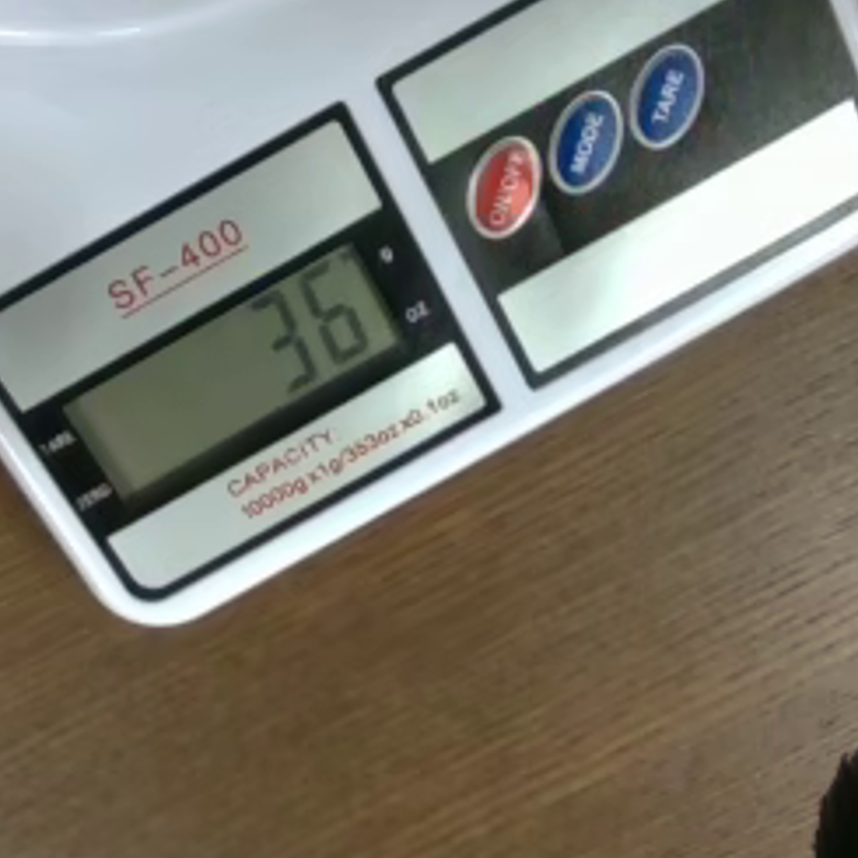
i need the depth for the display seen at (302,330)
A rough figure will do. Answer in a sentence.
The z-distance from the camera to the display seen at (302,330) is 18 cm.
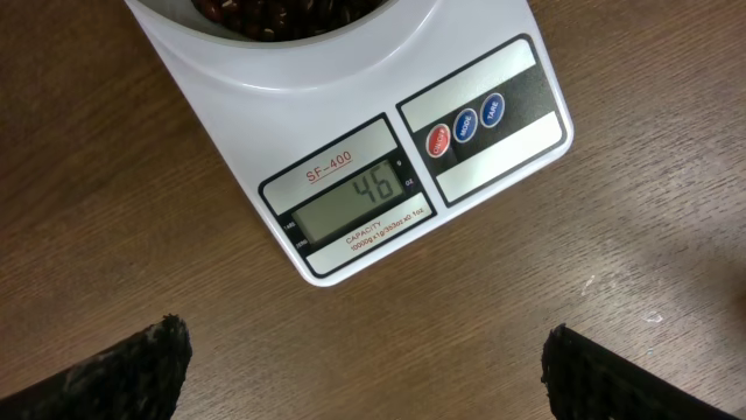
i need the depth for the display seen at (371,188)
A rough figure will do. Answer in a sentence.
The z-distance from the camera to the display seen at (371,188) is 18 cm.
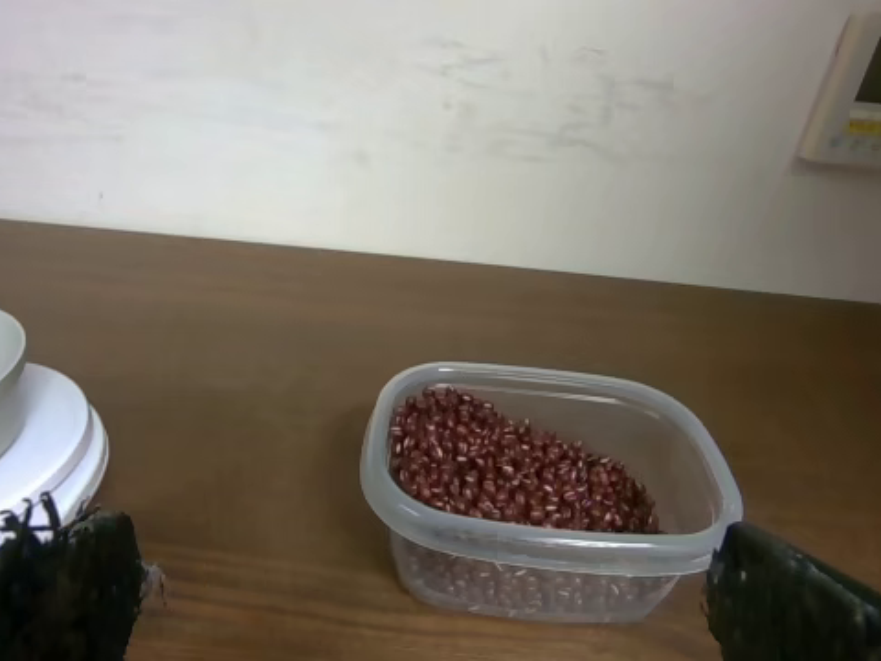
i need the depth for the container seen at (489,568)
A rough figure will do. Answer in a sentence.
The z-distance from the camera to the container seen at (489,568) is 24 cm.
